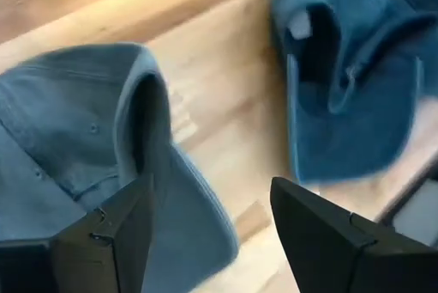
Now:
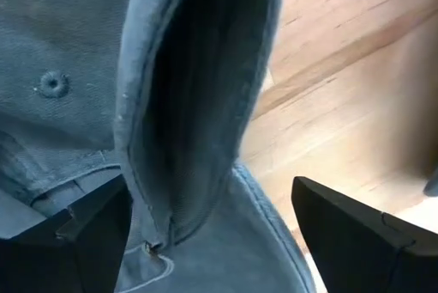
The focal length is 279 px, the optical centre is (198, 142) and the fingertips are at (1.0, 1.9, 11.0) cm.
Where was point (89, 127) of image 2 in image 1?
[106, 152]
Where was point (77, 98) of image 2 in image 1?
[102, 136]
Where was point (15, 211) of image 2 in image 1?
[66, 201]
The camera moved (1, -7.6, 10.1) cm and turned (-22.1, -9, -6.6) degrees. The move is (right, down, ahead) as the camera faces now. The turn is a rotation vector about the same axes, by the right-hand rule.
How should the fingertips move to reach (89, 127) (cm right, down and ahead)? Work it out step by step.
Same point in image 1: (106, 152)
Lens distortion: small
Without the rotation = (106, 152) rotated by (22.1, 9, 6.6) degrees = (154, 33)
Shift in y = 33 - 127 = -94 px
Pixels from centre = 33 - 142 = -109 px
Depth = (focal length * move down - pixels from centre * move ahead) / shift = (279 * (-7.6) - (-109) * 10.1) / (-94) = (-2120.4 - (-1100.9)) / (-94) = -1019.5 / (-94) = 10.8 cm
Right of the camera = (x - centre x) * depth / focal length = (89 - 198) * 10.8 / 279 = -4.2 cm
Down from the camera = (y - centre y) * depth / focal length = (127 - 142) * 10.8 / 279 = -0.6 cm
Offset = (right, down, depth) - fingertips = (-4.2, -0.6, 10.8) - (1.0, 1.9, 11.0) = (-5.2, -2.5, -0.2) cm
Between the fingers? no
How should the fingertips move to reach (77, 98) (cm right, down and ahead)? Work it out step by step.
Same point in image 1: (102, 136)
Lens distortion: small
Without the rotation = (102, 136) rotated by (22.1, 9, 6.6) degrees = (151, 15)
Shift in y = 15 - 98 = -83 px
Pixels from centre = 15 - 142 = -127 px
Depth = (focal length * move down - pixels from centre * move ahead) / shift = (279 * (-7.6) - (-127) * 10.1) / (-83) = (-2120.4 - (-1282.7)) / (-83) = -837.7 / (-83) = 10.1 cm
Right of the camera = (x - centre x) * depth / focal length = (77 - 198) * 10.1 / 279 = -4.4 cm
Down from the camera = (y - centre y) * depth / focal length = (98 - 142) * 10.1 / 279 = -1.6 cm
Offset = (right, down, depth) - fingertips = (-4.4, -1.6, 10.1) - (1.0, 1.9, 11.0) = (-5.4, -3.5, -0.9) cm
Between the fingers? no
